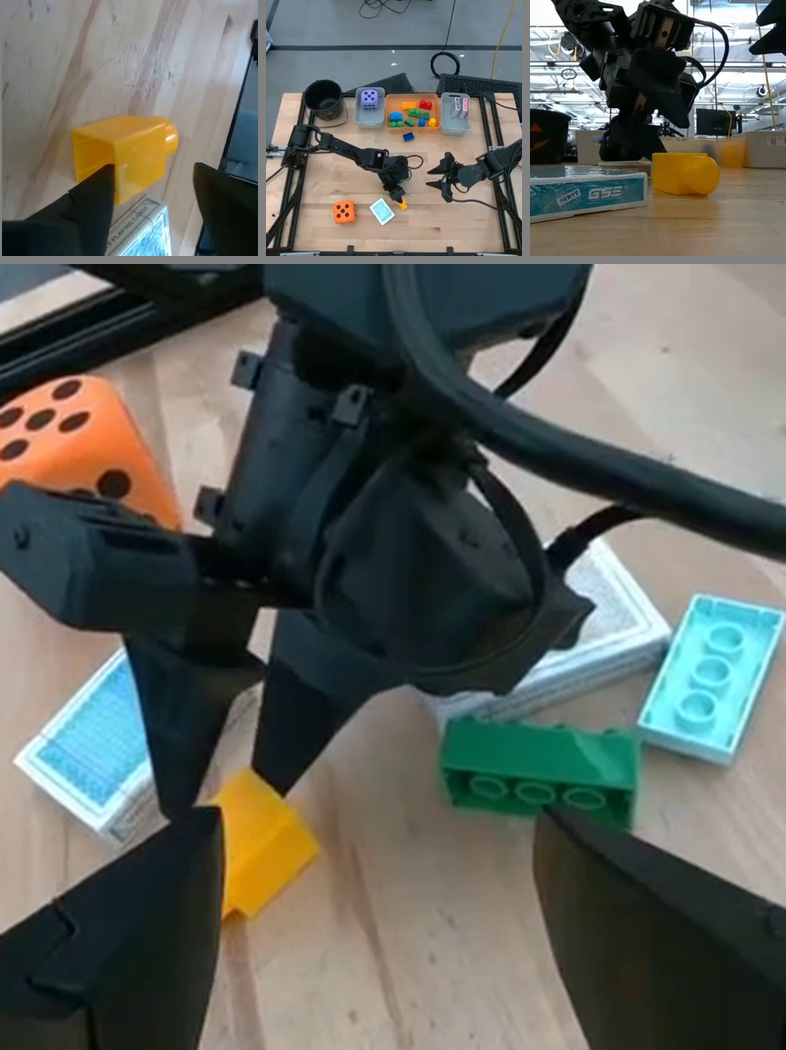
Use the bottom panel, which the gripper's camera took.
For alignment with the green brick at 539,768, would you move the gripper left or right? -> right
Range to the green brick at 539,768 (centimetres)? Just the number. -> 25.7
